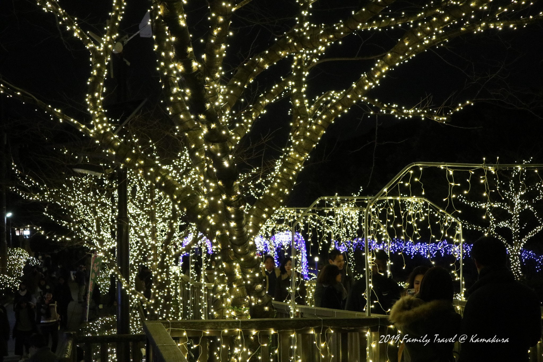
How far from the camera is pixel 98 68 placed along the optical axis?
6172mm

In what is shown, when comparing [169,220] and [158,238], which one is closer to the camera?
[169,220]

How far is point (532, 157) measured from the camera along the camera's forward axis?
2233 centimetres

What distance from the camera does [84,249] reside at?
27312mm

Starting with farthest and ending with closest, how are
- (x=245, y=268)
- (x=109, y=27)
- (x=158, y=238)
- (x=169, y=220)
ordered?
(x=158, y=238) → (x=169, y=220) → (x=109, y=27) → (x=245, y=268)

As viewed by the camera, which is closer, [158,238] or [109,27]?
[109,27]

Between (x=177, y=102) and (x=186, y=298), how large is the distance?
10471 mm

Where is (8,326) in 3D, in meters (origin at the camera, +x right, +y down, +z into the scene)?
(-5.14, 2.84, 10.79)

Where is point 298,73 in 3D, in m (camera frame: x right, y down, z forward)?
(0.30, -1.22, 6.27)

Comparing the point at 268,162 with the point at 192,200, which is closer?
the point at 192,200

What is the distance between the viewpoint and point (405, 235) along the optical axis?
27.6 meters

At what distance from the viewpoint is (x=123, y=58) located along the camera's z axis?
7.99 m

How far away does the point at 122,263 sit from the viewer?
7738 millimetres

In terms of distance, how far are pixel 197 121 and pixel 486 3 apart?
2883mm

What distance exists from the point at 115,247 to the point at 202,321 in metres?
12.4

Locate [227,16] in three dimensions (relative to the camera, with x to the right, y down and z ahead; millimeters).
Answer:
(-403, -1498, 5031)

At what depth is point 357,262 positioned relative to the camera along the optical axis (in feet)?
87.8

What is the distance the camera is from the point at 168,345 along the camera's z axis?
374cm

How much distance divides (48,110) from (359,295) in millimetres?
4276

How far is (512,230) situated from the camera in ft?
66.6

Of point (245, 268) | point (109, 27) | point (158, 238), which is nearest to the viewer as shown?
point (245, 268)

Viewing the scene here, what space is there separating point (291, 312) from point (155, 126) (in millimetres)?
7295

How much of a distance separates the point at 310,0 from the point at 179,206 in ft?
8.54
